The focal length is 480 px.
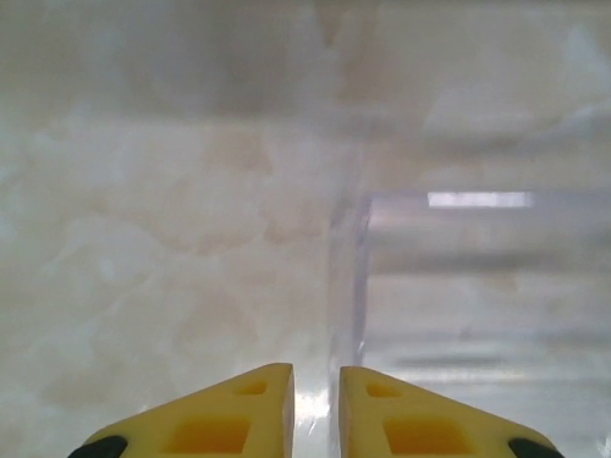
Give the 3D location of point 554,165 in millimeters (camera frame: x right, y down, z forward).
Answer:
(81, -21, 153)

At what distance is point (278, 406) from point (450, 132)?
0.11m

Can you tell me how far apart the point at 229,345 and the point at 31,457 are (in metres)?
0.09

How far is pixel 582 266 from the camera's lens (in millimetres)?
162

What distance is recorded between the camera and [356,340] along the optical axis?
0.17m

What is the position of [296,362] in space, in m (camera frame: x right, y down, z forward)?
(-0.003, 0.047, 0.171)

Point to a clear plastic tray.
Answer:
[505,281]

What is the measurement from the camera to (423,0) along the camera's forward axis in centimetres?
14.1

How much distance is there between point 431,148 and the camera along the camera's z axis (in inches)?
6.00

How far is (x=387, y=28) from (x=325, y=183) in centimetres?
5.1

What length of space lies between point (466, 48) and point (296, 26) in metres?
0.05

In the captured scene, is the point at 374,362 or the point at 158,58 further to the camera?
the point at 374,362

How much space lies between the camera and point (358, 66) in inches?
5.76

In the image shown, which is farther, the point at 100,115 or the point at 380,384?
the point at 100,115

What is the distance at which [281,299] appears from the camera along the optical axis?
16.6 cm

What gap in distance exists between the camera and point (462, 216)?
15.8cm

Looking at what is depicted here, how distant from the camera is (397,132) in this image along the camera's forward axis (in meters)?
0.15
